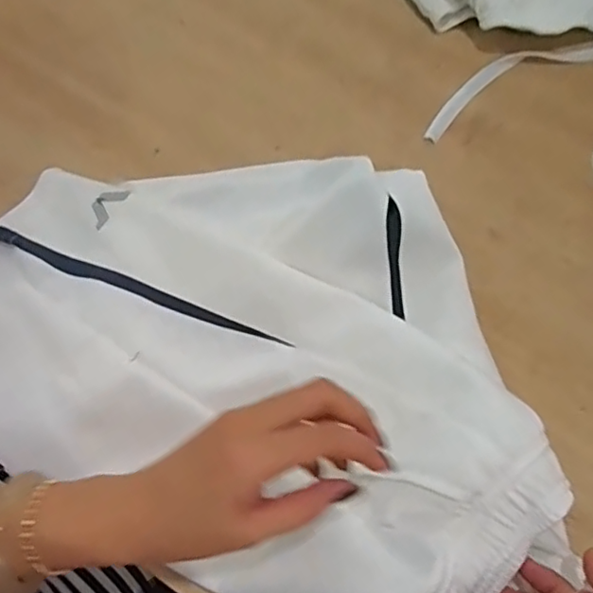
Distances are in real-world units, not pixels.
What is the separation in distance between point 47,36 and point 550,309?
50.8 cm

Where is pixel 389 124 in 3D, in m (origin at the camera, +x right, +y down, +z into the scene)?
(0.083, -0.154, 0.548)

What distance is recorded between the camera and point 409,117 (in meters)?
0.55

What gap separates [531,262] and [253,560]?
0.33 meters

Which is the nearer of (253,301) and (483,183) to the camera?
(253,301)

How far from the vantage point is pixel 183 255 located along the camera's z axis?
46.9cm

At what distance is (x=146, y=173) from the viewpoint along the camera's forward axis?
0.52 meters

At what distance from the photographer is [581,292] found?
491 millimetres

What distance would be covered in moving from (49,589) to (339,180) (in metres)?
0.39

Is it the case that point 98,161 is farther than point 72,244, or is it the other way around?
point 98,161

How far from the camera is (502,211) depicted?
510 millimetres

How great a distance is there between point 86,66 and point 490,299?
411mm

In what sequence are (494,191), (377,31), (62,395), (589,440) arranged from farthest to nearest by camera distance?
(377,31) → (494,191) → (589,440) → (62,395)

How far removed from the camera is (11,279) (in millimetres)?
444

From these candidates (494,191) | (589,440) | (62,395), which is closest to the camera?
(62,395)

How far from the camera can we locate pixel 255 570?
13.94 inches

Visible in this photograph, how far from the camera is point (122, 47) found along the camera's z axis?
1.816ft

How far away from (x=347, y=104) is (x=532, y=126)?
165mm

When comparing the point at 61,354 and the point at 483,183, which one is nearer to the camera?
the point at 61,354

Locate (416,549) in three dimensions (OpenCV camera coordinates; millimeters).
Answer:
(70, 147, 332)

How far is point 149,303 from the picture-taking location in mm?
447

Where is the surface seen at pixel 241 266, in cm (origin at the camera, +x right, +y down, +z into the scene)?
(-4.4, -2.3, 46.7)

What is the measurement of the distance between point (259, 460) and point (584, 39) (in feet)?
1.71
